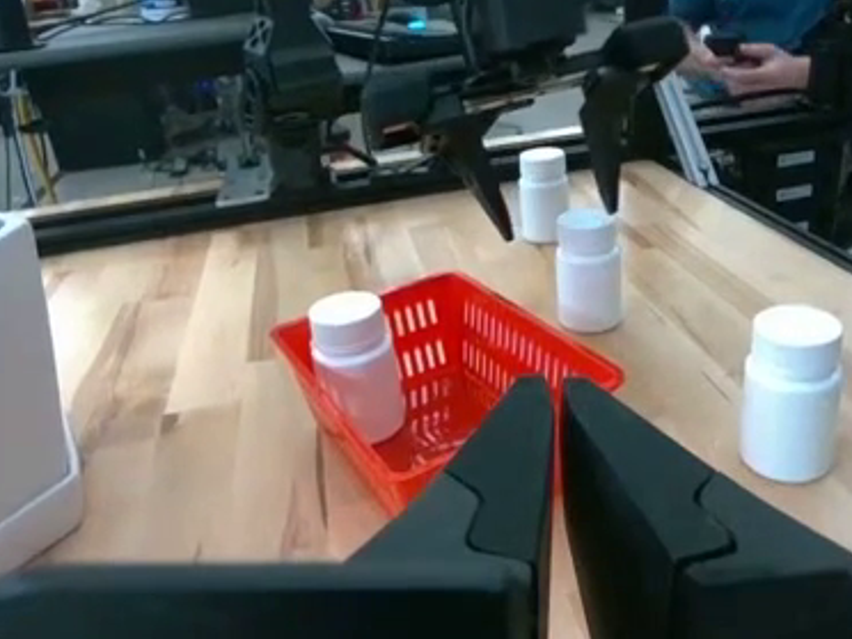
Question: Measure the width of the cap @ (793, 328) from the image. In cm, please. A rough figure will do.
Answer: Approximately 4 centimeters.

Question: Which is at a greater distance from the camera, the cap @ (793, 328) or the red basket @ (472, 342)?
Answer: The red basket is the farther one.

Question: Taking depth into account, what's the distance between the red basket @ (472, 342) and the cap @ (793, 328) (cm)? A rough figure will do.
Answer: My estimate is 17 centimeters.

